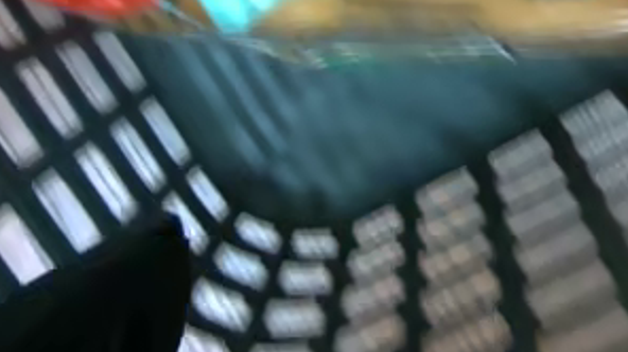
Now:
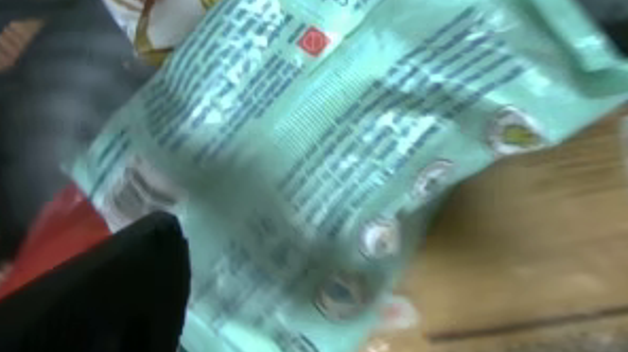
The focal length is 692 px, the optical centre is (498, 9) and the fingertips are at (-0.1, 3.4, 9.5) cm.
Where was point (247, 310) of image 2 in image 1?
out of view
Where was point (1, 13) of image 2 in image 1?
out of view
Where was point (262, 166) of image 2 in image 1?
out of view
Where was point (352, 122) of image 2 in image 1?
out of view
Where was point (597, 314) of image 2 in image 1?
[448, 5]
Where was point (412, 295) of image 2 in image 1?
out of view
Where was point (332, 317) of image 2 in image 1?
out of view
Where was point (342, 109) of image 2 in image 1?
out of view
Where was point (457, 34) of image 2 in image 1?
out of view
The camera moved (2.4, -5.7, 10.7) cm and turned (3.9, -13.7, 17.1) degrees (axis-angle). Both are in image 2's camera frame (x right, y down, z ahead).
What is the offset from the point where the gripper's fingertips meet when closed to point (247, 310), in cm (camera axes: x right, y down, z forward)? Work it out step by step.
Same point in image 1: out of view, so can't triangulate
Estimated depth ≈ 15.5 cm
Right of the camera = (x - centre x) · depth / focal length = (247 - 498) · 15.5 / 692 = -5.6 cm
Down from the camera = (y - centre y) · depth / focal length = (310 - 9) · 15.5 / 692 = 6.7 cm
Offset = (right, down, depth) - fingertips = (-5.6, 6.7, 15.5) - (-0.1, 3.4, 9.5) = (-5.5, 3.3, 6.0) cm
Between the fingers? no
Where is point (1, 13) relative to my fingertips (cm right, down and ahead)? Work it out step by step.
Same point in image 1: out of view, so can't triangulate
Estimated depth ≈ 18.0 cm
Right of the camera ≈ -13.1 cm
Down from the camera ≈ 0.1 cm
Offset = (right, down, depth) - fingertips = (-13.1, 0.1, 18.0) - (-0.1, 3.4, 9.5) = (-13.0, -3.3, 8.5) cm
Between the fingers? no
